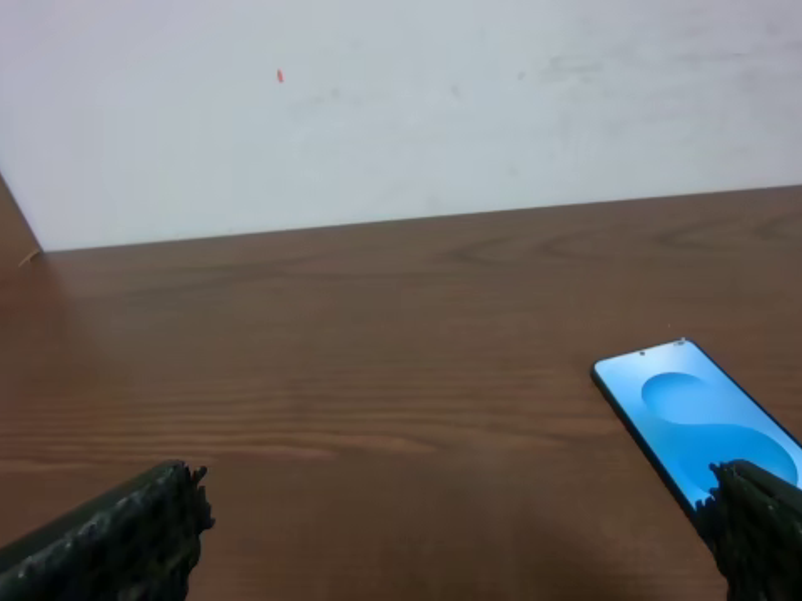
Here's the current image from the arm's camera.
### How far apart are the jaw tips and the phone? Tell me briefly.
The gap is 255 millimeters.

